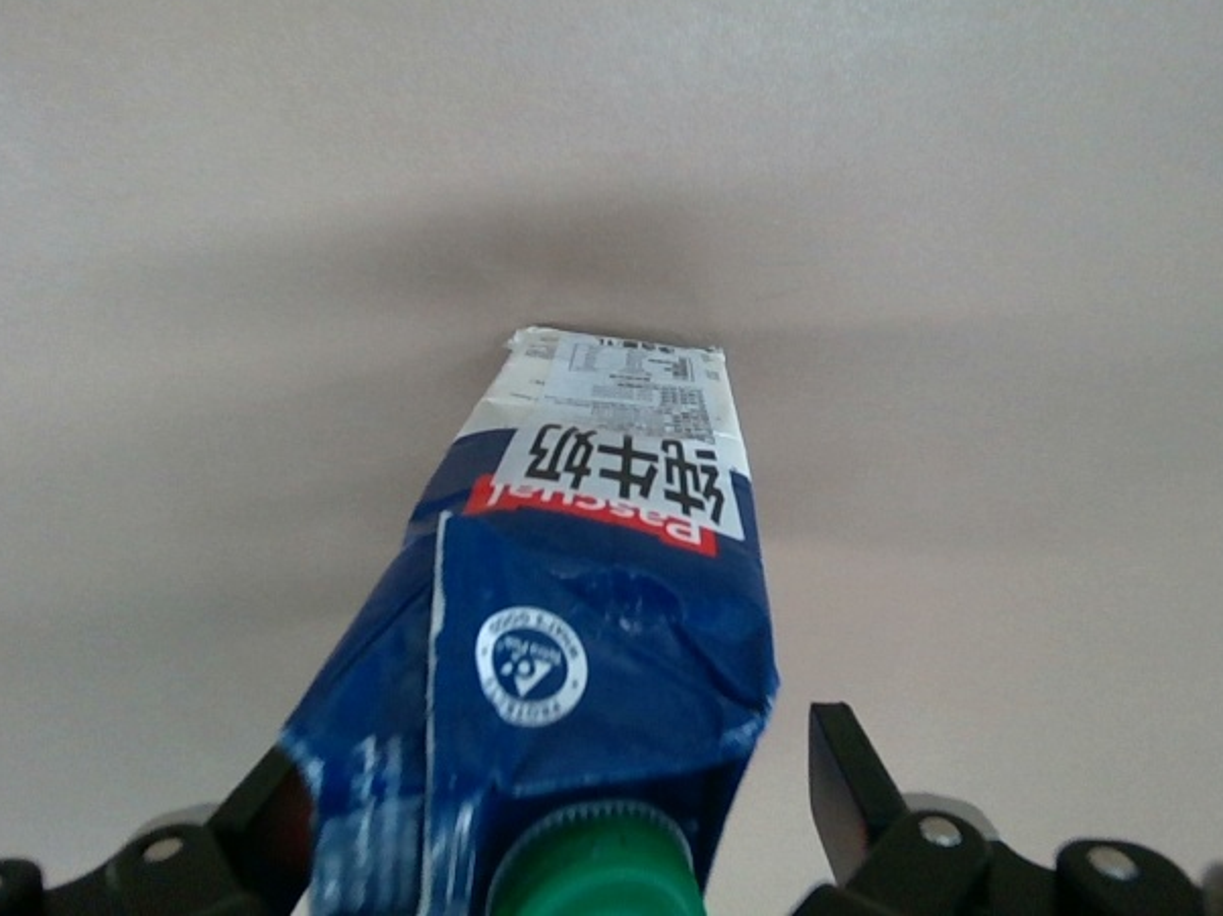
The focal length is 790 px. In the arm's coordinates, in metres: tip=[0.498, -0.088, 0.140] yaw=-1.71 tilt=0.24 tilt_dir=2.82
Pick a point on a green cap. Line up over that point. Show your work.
Green cap: at (600, 856)
Spot straight below the gripper: (614, 460)
Offset right in the picture ≈ 0.009 m
Offset up in the picture ≈ 0.021 m (as if seen from straight overhead; perspective puts the point's pixel below the landing spot)
Picture right, in the arm's axes = (cos(yaw), sin(yaw)) = (cos(-1.71), sin(-1.71)) = (-0.139, -0.990)
Picture up, in the arm's axes = (-sin(yaw), cos(yaw)) = (0.990, -0.139)
Move = offset right × picture right + offset up × picture up = 0.009 × (-0.139, -0.990) + 0.021 × (0.990, -0.139) = (0.020, -0.012) m
Goal = tip + move = (0.498, -0.088) + (0.020, -0.012) = (0.518, -0.100) m
Length of the move = √(0.020² + (-0.012)²) = 0.023 m
Lined up before the move (within 0.02 m)? 0.023 ≥ 0.02, so no
